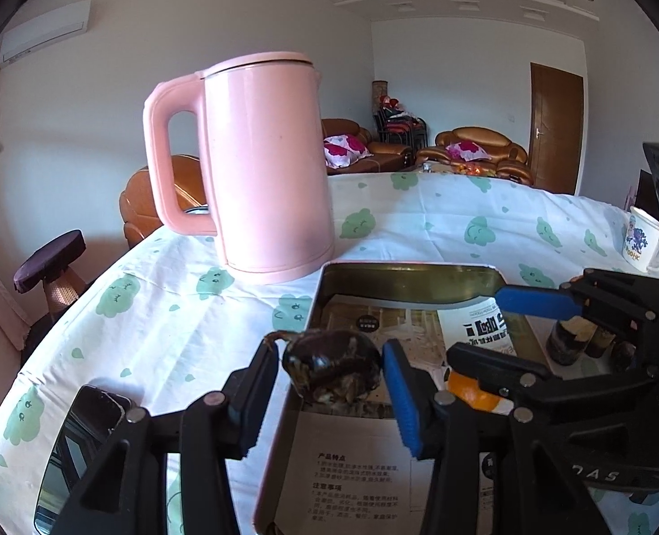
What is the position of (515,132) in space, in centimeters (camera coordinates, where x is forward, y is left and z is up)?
(298.1, -271.8, 201.5)

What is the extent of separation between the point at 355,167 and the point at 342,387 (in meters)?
2.660

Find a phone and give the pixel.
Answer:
(82, 445)

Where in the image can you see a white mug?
(644, 241)

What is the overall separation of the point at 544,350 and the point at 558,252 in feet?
0.725

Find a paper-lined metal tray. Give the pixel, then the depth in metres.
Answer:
[408, 279], 0.221 metres

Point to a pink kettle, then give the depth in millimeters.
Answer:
(265, 167), 229 millimeters

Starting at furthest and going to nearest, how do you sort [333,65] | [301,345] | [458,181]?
[333,65], [458,181], [301,345]

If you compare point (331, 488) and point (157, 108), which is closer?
point (331, 488)

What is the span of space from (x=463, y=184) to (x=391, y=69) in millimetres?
4560

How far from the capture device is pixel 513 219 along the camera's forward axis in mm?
359

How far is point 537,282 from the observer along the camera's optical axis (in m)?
0.247

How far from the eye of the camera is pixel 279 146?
224 mm

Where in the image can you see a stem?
[280, 335]

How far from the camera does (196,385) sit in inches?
6.68

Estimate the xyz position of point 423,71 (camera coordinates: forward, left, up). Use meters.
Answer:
(3.308, -1.466, 3.103)

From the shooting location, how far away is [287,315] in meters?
0.237

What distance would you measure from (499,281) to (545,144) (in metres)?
4.397

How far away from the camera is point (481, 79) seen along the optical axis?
2862 mm

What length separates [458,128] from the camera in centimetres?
345.3

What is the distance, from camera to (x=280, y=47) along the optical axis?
2.318 metres

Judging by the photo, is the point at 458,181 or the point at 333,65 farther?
the point at 333,65
